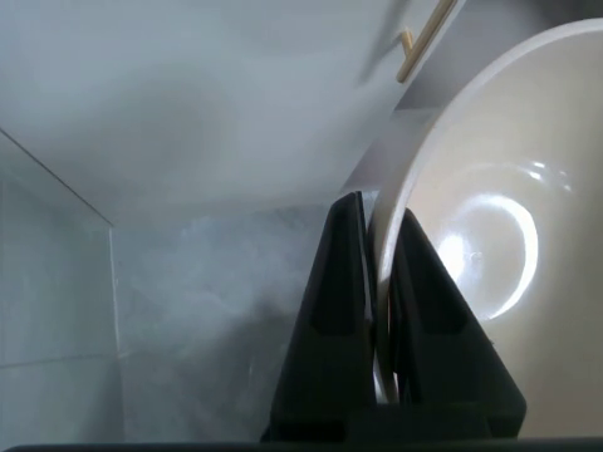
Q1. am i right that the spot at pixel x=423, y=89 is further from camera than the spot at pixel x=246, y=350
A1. No.

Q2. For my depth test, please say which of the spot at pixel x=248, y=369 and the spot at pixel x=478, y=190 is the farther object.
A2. The spot at pixel x=248, y=369.

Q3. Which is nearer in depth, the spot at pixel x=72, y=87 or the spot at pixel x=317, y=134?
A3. The spot at pixel x=72, y=87.

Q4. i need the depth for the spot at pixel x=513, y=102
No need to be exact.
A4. 13 centimetres.

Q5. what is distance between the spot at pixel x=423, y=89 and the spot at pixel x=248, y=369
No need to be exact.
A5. 61 centimetres.

